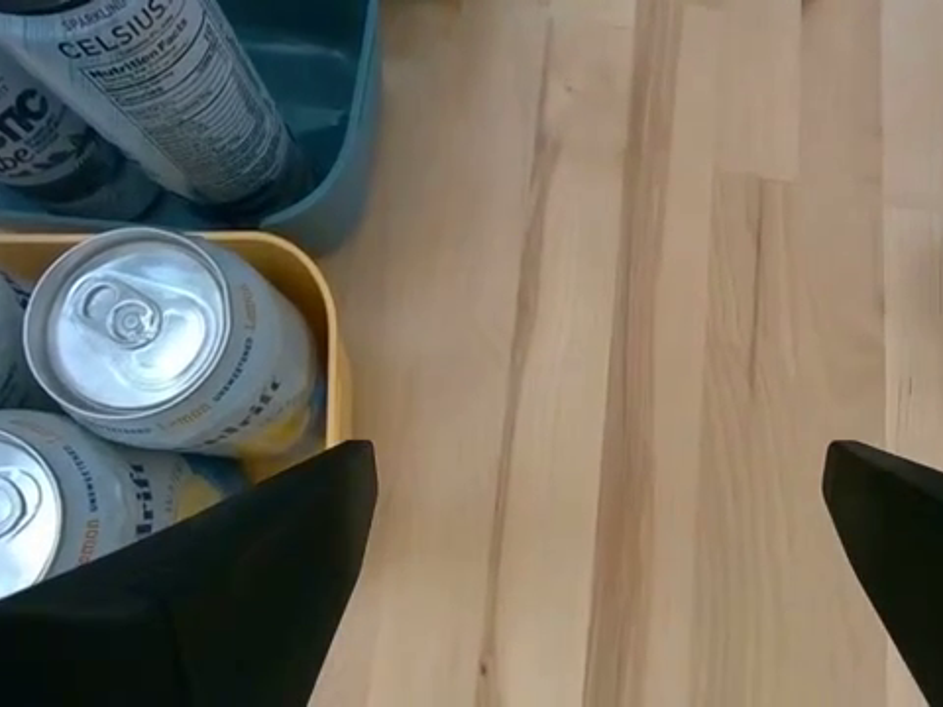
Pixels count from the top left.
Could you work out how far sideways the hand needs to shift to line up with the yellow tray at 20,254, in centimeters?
20 cm left

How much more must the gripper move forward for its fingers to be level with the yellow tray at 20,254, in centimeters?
12 cm

